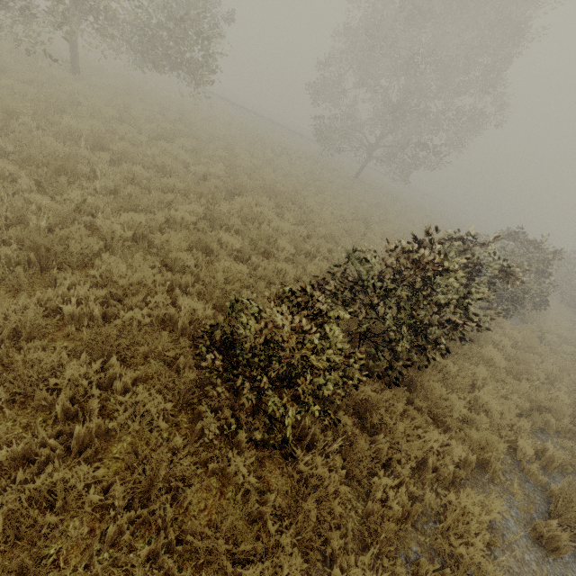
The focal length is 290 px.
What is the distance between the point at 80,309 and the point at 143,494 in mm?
2635

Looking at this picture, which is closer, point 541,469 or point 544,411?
point 541,469

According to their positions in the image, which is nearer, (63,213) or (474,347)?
(63,213)

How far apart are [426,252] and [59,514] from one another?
5575 millimetres

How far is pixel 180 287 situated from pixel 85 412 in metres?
2.73

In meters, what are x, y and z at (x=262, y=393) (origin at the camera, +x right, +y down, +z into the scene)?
(-0.39, 1.60, 4.35)

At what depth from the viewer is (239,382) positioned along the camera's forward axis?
344 centimetres

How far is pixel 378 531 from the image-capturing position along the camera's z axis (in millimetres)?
3215

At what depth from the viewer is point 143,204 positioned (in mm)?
6949

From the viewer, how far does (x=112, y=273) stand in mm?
4809

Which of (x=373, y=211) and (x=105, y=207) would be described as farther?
(x=373, y=211)

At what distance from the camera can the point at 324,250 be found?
31.4 ft

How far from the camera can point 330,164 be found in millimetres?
30344

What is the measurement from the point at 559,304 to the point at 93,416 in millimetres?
26756

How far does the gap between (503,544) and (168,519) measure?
15.3 ft

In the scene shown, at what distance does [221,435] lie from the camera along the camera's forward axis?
386 cm

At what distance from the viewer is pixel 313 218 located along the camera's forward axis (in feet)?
39.3

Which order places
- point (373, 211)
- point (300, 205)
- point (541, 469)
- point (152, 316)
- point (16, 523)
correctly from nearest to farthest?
point (16, 523) < point (152, 316) < point (541, 469) < point (300, 205) < point (373, 211)

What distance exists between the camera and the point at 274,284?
703 centimetres

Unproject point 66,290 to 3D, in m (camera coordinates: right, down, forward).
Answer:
(-3.24, 0.03, 4.21)

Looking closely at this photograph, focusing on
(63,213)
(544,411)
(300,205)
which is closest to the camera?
(63,213)

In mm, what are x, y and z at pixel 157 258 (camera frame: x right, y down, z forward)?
(-2613, -584, 5746)

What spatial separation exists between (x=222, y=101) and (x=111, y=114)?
25.0 meters
